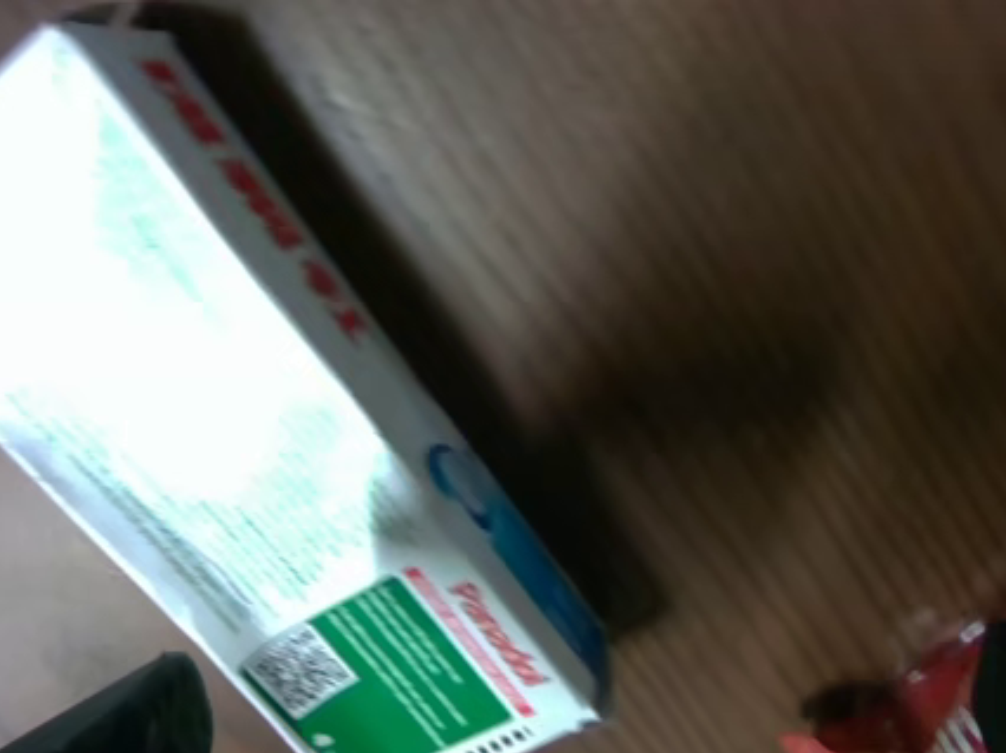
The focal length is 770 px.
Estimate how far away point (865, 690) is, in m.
0.144
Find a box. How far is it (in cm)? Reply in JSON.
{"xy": [79, 256], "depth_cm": 10.5}
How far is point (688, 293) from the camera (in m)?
0.117
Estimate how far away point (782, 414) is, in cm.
12.3
